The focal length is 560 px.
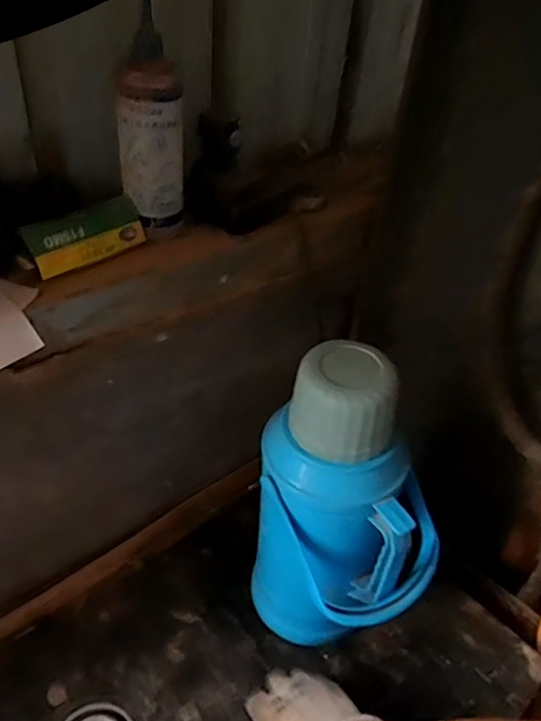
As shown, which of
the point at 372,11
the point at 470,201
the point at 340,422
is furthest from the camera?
the point at 372,11

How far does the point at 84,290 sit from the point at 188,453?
11.26 inches

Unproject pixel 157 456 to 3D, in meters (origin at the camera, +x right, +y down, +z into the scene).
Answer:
(-0.144, 0.123, 0.718)

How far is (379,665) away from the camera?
26.09 inches

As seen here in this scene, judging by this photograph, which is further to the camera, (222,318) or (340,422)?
(222,318)

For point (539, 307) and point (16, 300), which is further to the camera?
point (539, 307)

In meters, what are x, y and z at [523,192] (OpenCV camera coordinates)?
(0.274, -0.182, 0.610)

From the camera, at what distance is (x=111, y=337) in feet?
1.898

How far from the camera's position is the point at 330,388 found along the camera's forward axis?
1.607ft

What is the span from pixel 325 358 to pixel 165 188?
243mm

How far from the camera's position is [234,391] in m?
0.734

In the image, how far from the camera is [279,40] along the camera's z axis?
0.687 meters

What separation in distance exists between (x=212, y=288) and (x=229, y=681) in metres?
0.457

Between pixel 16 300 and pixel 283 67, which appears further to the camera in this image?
pixel 283 67

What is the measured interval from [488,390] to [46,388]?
491mm

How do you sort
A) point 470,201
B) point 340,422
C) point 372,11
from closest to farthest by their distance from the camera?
1. point 340,422
2. point 470,201
3. point 372,11

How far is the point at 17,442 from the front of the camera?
0.558 metres

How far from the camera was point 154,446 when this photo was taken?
2.313 feet

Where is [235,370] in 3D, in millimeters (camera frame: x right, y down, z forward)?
(-44, 13, 715)

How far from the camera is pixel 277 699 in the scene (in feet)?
1.799

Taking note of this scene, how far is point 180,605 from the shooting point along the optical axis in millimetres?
715

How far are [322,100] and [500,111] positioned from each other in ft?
0.840

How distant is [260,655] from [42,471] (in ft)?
1.121
